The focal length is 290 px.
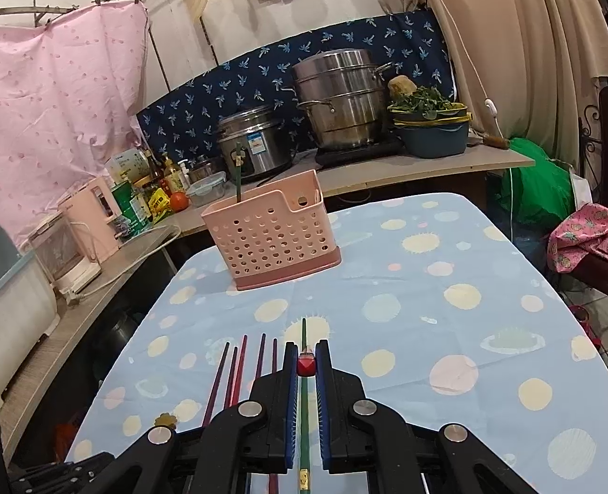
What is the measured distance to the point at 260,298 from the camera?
0.452 meters

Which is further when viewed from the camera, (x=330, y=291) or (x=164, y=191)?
(x=164, y=191)

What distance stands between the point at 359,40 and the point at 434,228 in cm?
97.5

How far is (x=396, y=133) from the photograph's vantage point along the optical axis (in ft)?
2.925

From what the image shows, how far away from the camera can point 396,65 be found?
3.286ft

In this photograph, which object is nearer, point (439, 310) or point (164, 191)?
point (439, 310)

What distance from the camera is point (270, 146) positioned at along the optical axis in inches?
39.48

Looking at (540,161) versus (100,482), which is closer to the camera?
(100,482)

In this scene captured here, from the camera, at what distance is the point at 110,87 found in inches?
37.47

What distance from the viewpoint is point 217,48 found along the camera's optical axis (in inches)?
44.42

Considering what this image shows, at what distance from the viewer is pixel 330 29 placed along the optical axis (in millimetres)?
966

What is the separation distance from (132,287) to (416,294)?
79.9 centimetres

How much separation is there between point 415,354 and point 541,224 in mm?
827

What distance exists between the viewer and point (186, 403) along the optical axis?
11.77 inches

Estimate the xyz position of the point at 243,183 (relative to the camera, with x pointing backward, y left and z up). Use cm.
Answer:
(-106.4, 22.4, 24.2)

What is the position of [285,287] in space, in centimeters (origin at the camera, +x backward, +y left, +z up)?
(-45.7, 2.9, -6.4)

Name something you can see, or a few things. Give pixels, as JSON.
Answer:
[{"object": "green-stemmed utensil", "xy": [237, 170]}]

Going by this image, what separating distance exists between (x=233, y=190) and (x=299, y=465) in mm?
965
